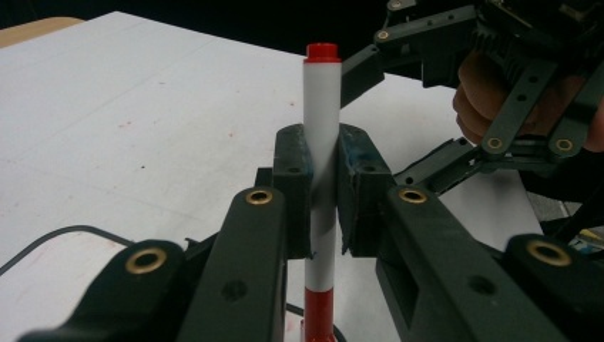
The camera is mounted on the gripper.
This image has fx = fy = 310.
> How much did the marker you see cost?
I can't tell its price from the photo.
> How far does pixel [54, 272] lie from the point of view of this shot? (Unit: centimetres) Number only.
14
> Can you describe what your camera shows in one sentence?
My dark gripper jaws are closed around an upright white marker with red ends above a white tabletop, while a hand and another dark gripper-like mechanism are visible at the right.
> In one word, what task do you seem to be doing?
Grasping
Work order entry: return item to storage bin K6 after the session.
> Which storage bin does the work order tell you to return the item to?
The work order says storage bin K6.
